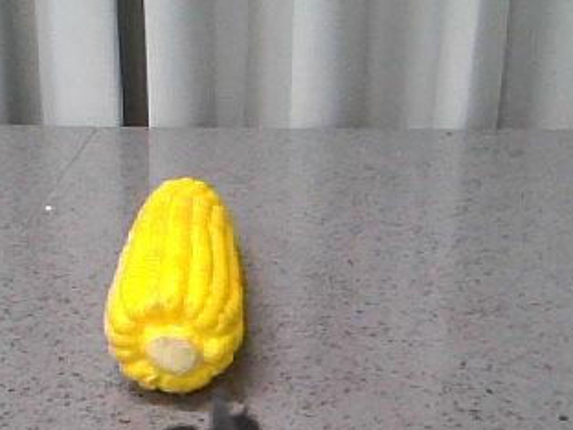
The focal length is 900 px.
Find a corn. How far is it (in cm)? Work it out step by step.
Pixel: (177, 282)
Edges: (112, 284), (245, 284)
Size in the image = 245 − 112 = 133 px
Physical size ≈ 5.0 cm
Depth = focal length × physical size / size in the image = 900 × 5.0 / 133 = 33.8 cm
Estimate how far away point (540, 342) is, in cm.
36.7
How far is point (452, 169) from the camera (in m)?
0.601
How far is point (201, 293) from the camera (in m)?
0.317
